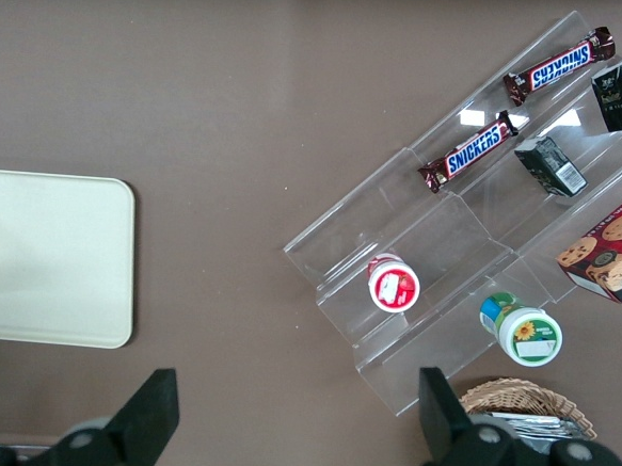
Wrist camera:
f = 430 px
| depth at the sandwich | Not found |
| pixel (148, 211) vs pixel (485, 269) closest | Pixel (485, 269) |
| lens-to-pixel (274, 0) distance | 23 in |
